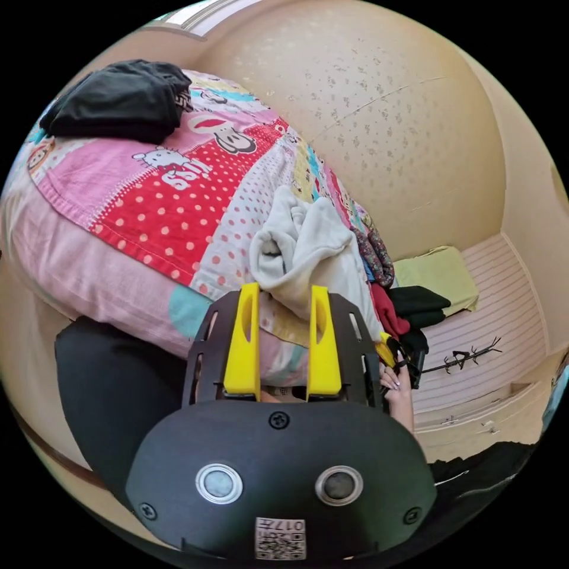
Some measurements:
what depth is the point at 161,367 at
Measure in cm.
roughly 12.2 cm
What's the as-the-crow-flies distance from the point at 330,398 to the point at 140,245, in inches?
roughly 6.6 in
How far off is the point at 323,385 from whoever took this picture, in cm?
roughly 6.4 cm
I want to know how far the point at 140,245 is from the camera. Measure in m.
roughly 0.104 m
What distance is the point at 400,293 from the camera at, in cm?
roughly 71.7 cm
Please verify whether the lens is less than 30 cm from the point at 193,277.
yes
